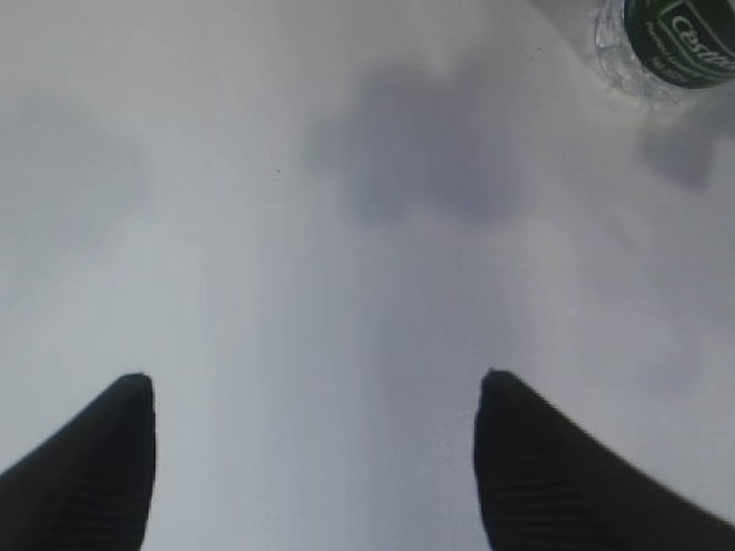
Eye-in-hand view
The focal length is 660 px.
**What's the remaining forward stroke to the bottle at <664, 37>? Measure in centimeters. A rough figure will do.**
16 centimeters in the pointing direction.

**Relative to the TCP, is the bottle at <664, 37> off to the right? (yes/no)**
Yes.

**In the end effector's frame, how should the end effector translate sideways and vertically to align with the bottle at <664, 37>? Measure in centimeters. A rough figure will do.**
It's 13 centimeters right and 6 centimeters up.

